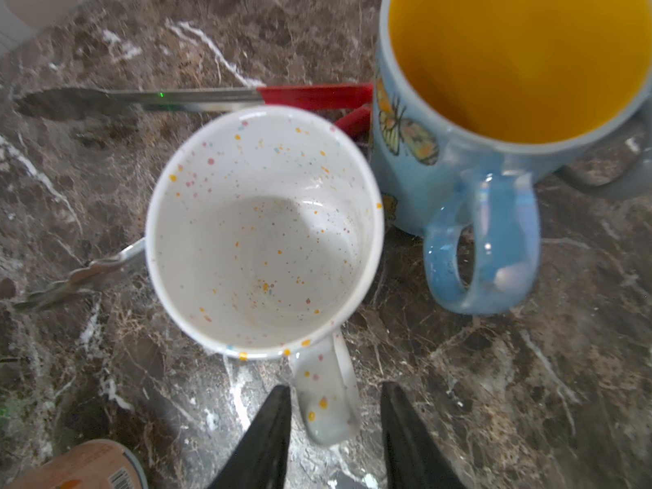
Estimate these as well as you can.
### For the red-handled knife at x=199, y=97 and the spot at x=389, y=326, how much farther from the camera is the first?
About 1.2 inches

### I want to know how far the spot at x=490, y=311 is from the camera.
About 3.9 inches

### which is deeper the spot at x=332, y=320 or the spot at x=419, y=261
The spot at x=419, y=261

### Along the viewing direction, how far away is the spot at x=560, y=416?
About 6.3 inches

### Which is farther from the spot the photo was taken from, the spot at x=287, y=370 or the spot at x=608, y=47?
The spot at x=287, y=370

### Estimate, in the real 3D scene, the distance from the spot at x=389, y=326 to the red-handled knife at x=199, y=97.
About 8.3 inches

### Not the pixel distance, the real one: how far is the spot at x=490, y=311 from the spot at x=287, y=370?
About 5.2 inches

